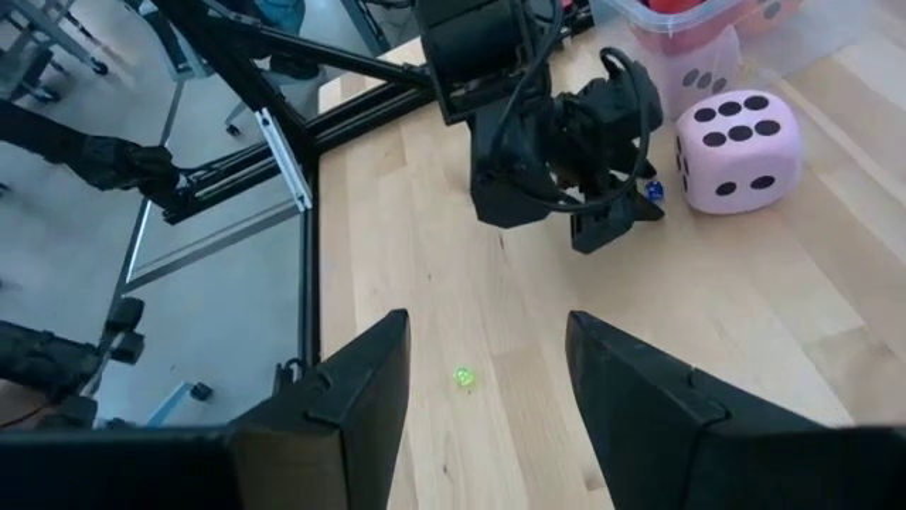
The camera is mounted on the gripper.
What side-to-side motion aligns the claw with the pink die at [738, 139]?
Answer: 0.221 m to the right or so.
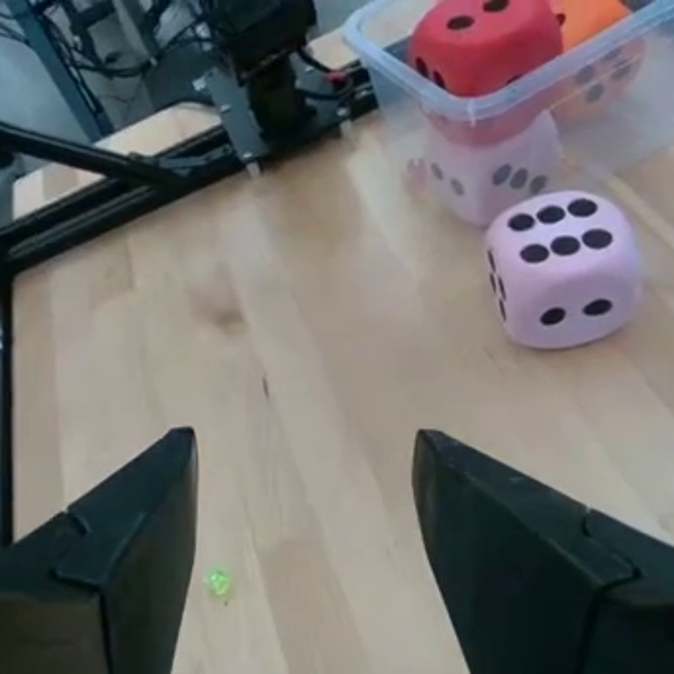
What side-to-side motion aligns the claw with the red die at [484, 40]?
Answer: 0.140 m to the right or so.
